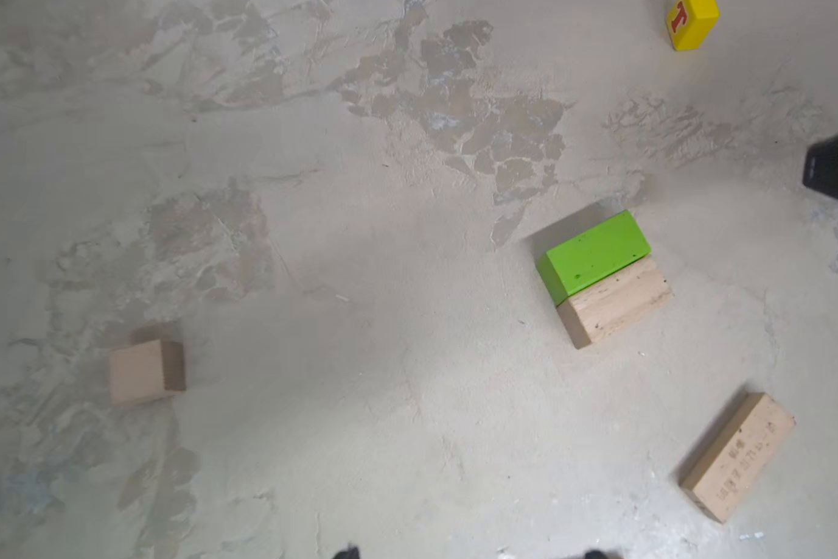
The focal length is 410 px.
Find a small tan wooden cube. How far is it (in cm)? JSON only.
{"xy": [146, 370], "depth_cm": 23.5}
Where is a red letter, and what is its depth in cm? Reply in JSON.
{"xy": [678, 18], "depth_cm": 31.1}
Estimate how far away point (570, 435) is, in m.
0.255
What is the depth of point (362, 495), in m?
0.243
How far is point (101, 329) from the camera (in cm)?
25.8
